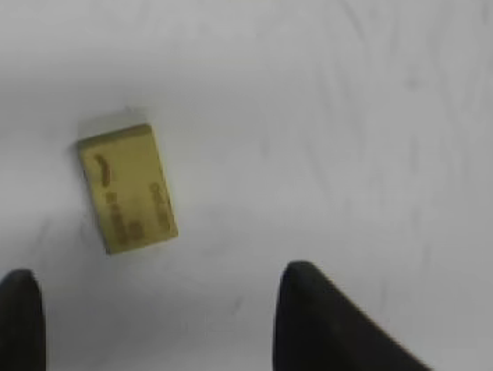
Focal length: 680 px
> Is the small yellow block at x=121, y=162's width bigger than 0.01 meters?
yep
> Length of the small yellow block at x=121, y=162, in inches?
1.3 inches
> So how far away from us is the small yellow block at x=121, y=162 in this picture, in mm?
185 millimeters
